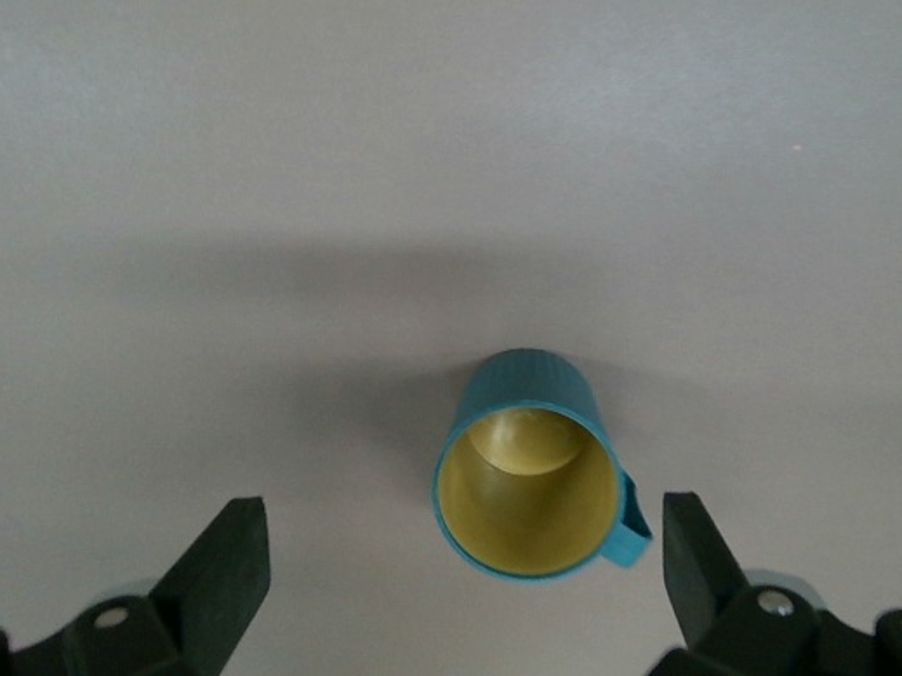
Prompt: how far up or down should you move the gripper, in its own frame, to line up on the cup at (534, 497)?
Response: Down 8.4 cm

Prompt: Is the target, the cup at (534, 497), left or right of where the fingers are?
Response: Right

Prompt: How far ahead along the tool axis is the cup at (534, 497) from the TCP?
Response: 17.7 cm

